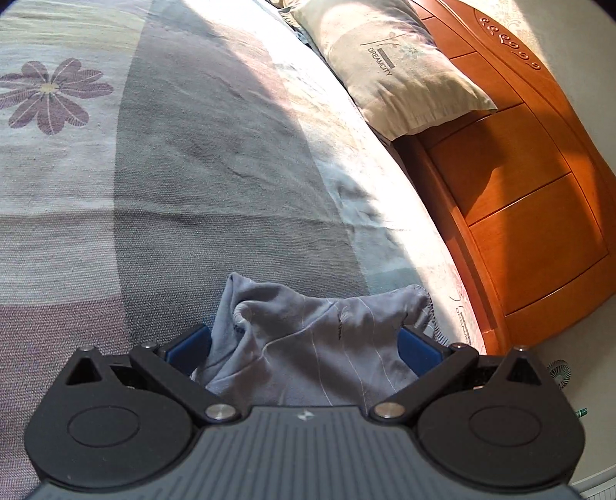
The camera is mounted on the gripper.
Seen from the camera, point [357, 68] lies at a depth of 64cm.
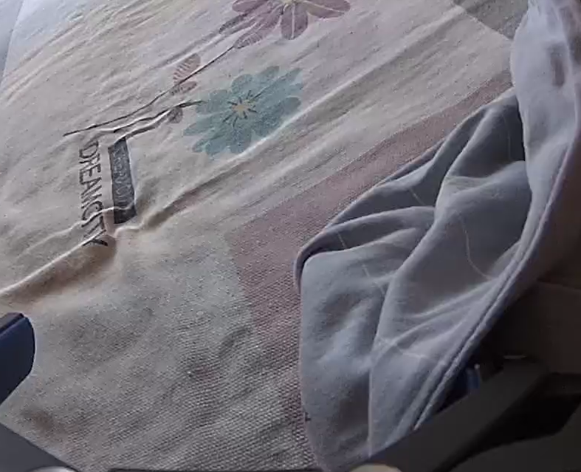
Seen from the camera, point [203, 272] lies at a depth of 24cm.
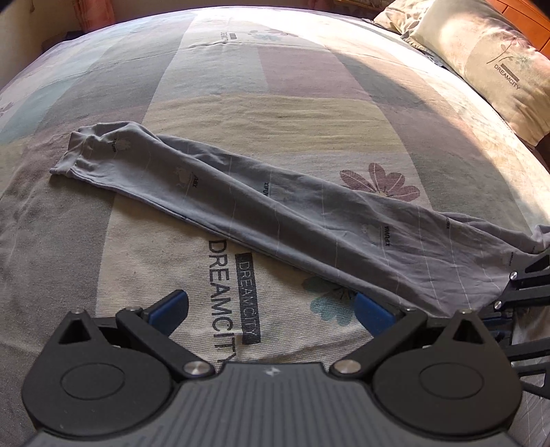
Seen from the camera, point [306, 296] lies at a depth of 19cm.
